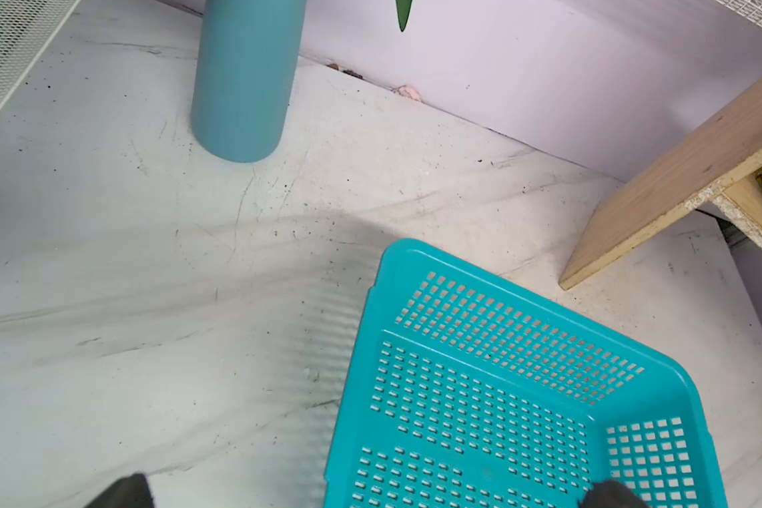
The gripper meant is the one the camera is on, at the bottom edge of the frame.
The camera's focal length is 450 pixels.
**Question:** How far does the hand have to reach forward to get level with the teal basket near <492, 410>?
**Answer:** about 28.6 cm

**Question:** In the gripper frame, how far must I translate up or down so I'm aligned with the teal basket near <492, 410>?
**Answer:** down: 26.5 cm

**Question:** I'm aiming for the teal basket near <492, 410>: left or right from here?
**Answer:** right

